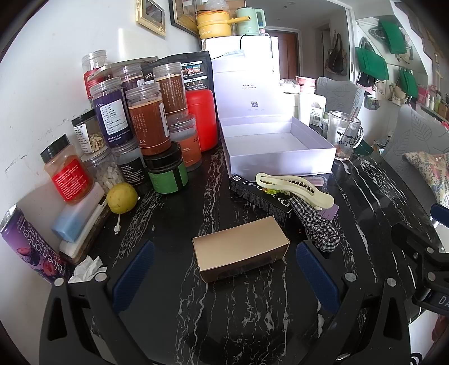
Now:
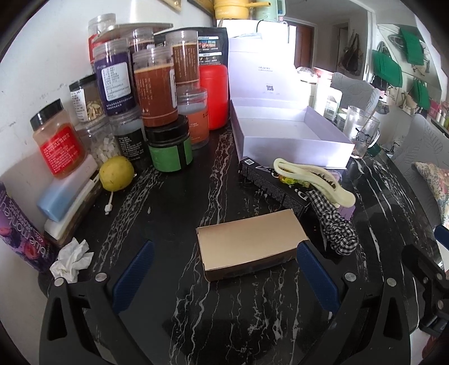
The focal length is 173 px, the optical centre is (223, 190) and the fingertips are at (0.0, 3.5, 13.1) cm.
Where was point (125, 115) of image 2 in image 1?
[124, 146]
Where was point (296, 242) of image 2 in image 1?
[279, 243]
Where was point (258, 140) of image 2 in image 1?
[243, 158]
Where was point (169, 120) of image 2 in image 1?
[163, 148]
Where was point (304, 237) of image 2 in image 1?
[285, 239]
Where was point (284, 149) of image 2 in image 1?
[269, 163]
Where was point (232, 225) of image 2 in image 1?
[223, 232]
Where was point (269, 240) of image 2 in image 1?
[253, 243]
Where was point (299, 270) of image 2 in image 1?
[285, 268]
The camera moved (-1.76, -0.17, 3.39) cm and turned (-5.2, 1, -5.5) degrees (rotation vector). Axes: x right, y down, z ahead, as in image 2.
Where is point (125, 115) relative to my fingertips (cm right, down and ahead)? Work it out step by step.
Match in image 1: (124, 146)
Lens distortion: too large to triangulate
Depth ~ 21.0 cm
Right of the camera ~ -14.8 cm
Down from the camera ~ -11.2 cm
Offset = (right, down, depth) - fingertips = (-14.8, -11.2, 21.0) - (0.0, 3.5, 13.1) = (-14.8, -14.7, 7.9) cm
Between the fingers? no
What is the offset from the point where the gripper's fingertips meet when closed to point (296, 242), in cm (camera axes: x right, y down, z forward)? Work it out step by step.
Match in image 1: (279, 243)
Lens distortion: too large to triangulate
Depth ~ 14.3 cm
Right of the camera ~ 6.7 cm
Down from the camera ~ 4.8 cm
Offset = (right, down, depth) - fingertips = (6.7, 4.8, 14.3) - (0.0, 3.5, 13.1) = (6.7, 1.3, 1.2) cm
Between the fingers? no
